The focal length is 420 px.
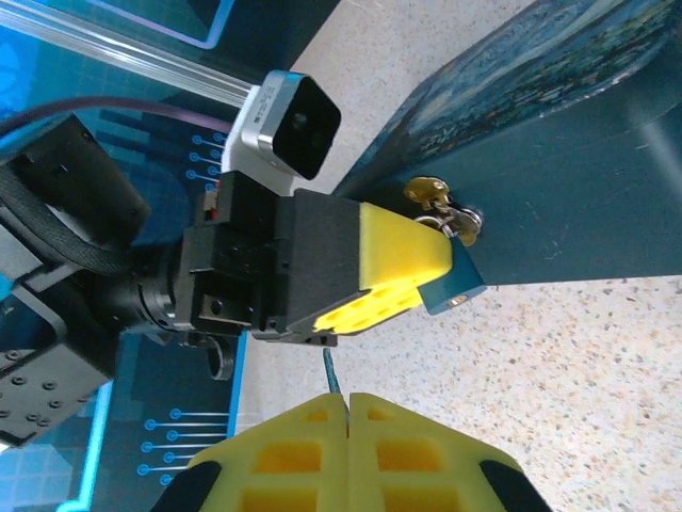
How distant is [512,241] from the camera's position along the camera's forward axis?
162mm

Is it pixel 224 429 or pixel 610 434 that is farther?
pixel 224 429

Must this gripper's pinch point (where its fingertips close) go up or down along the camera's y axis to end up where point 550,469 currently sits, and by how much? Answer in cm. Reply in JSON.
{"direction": "down", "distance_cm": 8.0}

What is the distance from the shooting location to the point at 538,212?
144 millimetres

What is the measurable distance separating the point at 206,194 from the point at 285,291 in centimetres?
5.4

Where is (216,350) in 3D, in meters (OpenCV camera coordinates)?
(-0.064, 0.046, 0.213)

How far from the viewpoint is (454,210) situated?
0.540 feet

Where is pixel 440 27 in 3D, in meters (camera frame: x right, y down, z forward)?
(0.092, -0.218, 0.387)

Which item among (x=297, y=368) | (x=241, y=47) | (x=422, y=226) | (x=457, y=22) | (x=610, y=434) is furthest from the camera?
(x=241, y=47)

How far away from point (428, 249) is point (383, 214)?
0.022 metres

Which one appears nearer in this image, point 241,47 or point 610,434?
point 610,434

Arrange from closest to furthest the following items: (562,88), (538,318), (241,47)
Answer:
(562,88)
(538,318)
(241,47)

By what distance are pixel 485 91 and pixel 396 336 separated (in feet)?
0.789

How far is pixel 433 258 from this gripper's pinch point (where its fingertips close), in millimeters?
84

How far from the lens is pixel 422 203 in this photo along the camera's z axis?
174 mm

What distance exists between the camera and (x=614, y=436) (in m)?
0.201

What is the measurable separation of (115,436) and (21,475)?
0.419 feet

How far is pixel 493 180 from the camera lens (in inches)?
5.74

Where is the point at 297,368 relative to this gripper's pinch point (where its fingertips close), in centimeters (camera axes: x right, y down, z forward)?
(-5.8, 10.3, 43.9)

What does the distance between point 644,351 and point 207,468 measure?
212 millimetres

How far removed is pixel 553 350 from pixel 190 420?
693mm

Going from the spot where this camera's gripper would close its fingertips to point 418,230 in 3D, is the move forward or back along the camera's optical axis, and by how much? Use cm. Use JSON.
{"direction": "forward", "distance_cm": 7.0}

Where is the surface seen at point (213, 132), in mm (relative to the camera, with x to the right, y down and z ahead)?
(-263, -260, 848)

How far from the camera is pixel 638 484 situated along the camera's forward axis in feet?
0.618

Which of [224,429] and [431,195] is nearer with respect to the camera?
[431,195]

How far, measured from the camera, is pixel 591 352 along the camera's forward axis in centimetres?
21.7

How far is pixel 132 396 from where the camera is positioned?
71.2cm
